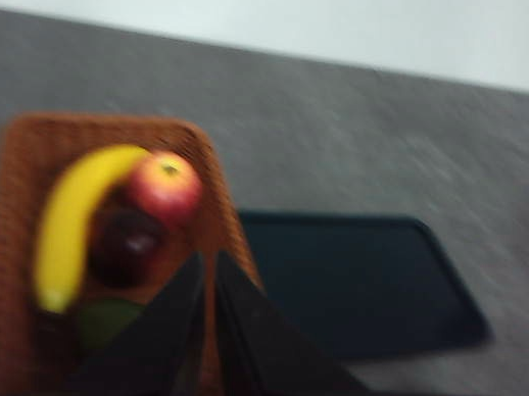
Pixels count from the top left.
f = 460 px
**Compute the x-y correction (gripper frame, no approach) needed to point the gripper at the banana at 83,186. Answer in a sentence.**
In the end effector's frame, pointing the fingers straight at the banana at 83,186 calls for a shift of 4.4 in left and 3.8 in down.

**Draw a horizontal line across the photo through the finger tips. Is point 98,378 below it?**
Yes.

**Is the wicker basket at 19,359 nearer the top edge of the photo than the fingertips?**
No.

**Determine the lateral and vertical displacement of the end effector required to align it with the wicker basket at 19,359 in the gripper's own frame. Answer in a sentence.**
The in-plane displacement from the gripper axis to the wicker basket at 19,359 amounts to 4.9 in left and 6.3 in down.

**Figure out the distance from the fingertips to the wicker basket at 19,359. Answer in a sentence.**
The gap from the gripper tips to the wicker basket at 19,359 is around 9.5 in.

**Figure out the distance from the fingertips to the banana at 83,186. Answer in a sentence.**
The gap from the gripper tips to the banana at 83,186 is around 11.9 in.

